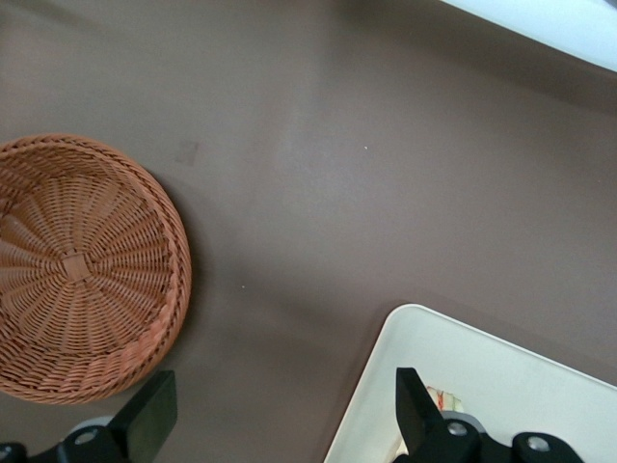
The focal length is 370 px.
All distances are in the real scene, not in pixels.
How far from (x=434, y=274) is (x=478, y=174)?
0.131m

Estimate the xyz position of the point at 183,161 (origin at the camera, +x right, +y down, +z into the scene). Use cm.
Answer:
(-15.5, -9.1, 45.2)

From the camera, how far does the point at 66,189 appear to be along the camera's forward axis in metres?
0.443

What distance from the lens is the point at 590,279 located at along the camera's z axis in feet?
1.469

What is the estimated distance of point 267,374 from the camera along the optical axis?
459mm

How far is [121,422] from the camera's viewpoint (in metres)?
0.111

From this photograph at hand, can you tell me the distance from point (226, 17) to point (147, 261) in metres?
0.307

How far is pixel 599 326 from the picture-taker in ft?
1.475

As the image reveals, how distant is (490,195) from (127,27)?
48.0cm

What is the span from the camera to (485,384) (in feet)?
1.474

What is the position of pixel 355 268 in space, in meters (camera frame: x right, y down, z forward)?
(0.053, 0.038, 0.453)

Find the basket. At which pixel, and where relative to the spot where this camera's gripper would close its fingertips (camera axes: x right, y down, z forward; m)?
(77,270), offset (-0.269, -0.012, 0.283)

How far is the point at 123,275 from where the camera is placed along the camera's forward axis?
44.4 cm

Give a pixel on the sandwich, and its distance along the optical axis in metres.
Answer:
(448,397), 0.450 metres

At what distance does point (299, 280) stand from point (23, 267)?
335 millimetres

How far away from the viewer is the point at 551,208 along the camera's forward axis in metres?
0.446

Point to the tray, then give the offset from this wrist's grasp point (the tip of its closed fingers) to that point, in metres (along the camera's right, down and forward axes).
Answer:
(501, 386), offset (0.242, 0.128, 0.285)
